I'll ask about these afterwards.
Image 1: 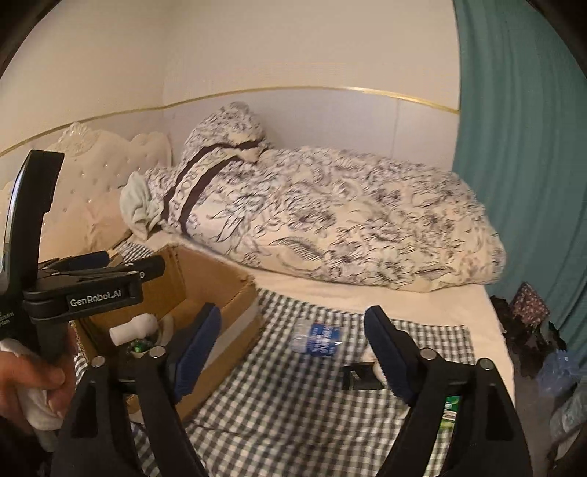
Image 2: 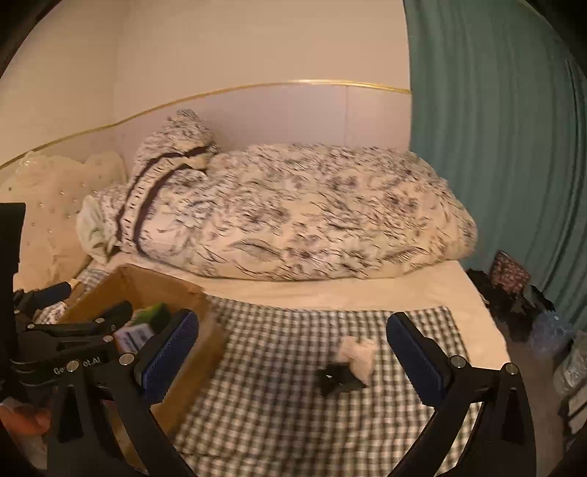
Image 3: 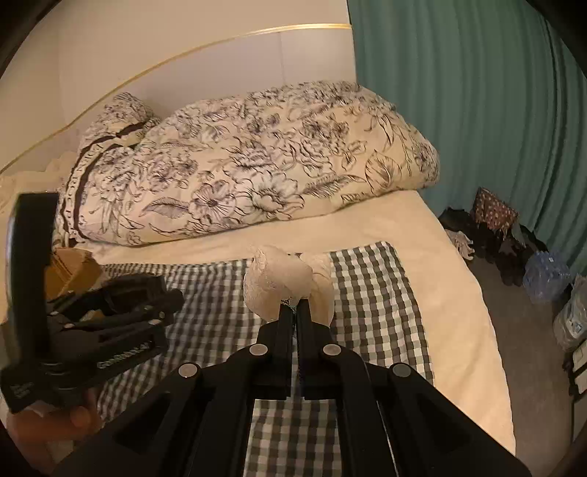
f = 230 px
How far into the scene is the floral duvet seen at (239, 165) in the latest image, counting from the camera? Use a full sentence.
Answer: The camera sees the floral duvet seen at (239, 165) in the latest image at a depth of 447 mm.
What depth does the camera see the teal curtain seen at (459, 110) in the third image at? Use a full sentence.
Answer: The image puts the teal curtain seen at (459, 110) in the third image at a depth of 827 mm.
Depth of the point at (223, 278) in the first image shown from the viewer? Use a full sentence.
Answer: The point at (223, 278) in the first image shown lies at roughly 385 mm from the camera.
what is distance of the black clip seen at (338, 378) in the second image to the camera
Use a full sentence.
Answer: Judging by eye, the black clip seen at (338, 378) in the second image is 287 mm from the camera.
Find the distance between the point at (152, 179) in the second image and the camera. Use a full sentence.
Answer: The camera depth at the point at (152, 179) in the second image is 554 mm.
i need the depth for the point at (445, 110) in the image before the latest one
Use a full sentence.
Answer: The range from the camera to the point at (445, 110) in the image before the latest one is 844 mm.
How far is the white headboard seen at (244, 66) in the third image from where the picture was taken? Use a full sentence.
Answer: The distance between the lens and the white headboard seen at (244, 66) in the third image is 806 mm.
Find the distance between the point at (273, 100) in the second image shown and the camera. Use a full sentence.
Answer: The camera sees the point at (273, 100) in the second image shown at a depth of 1004 mm.
